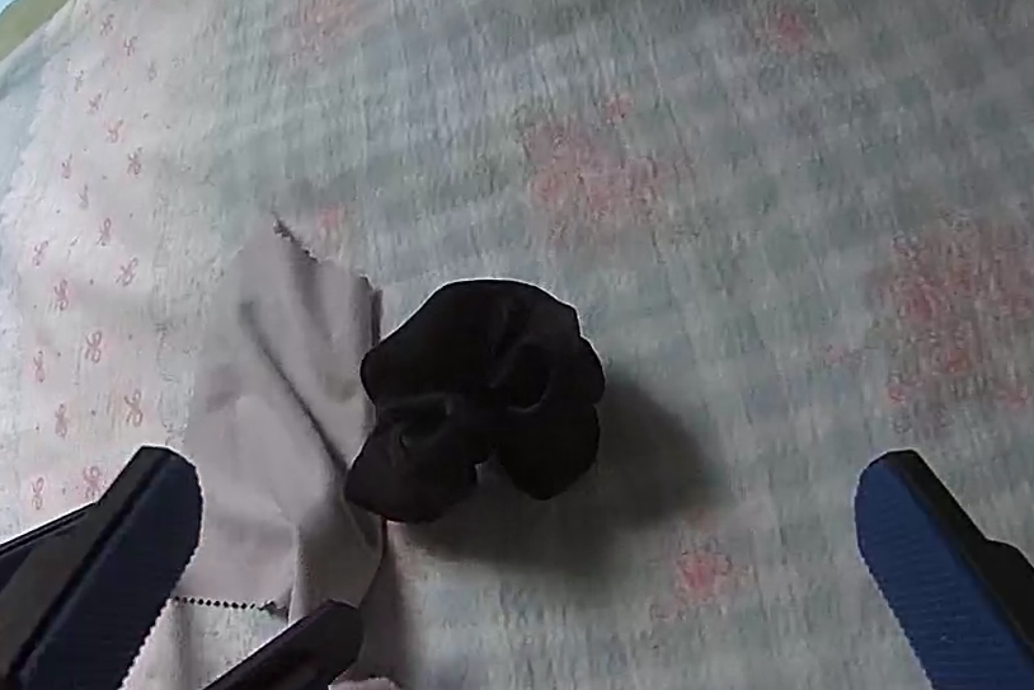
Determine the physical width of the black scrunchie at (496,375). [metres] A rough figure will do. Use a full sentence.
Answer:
The real-world width of the black scrunchie at (496,375) is close to 0.06 metres.
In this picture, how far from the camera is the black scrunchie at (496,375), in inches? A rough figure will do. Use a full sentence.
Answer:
The distance between the lens and the black scrunchie at (496,375) is 7 inches.
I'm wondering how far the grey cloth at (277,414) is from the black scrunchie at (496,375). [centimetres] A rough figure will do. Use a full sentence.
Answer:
In the real scene, the black scrunchie at (496,375) and the grey cloth at (277,414) are separated by 11 centimetres, point to point.
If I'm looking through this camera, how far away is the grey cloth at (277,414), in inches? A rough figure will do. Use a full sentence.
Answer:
From the viewpoint of this photo, the grey cloth at (277,414) is 10 inches away.
